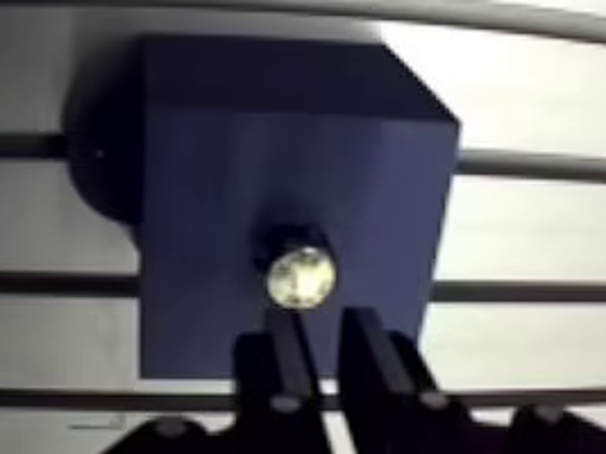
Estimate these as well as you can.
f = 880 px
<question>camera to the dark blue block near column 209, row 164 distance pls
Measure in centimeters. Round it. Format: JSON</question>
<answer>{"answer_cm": 20}</answer>
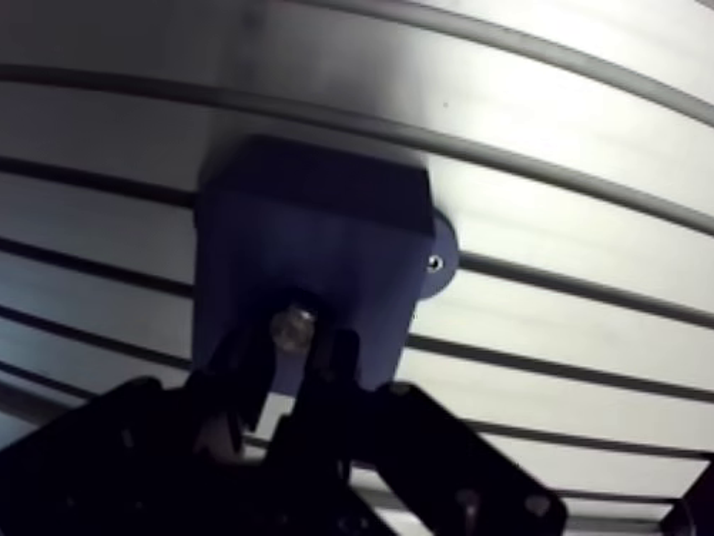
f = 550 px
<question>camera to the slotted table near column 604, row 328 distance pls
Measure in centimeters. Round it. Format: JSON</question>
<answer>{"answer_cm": 26}</answer>
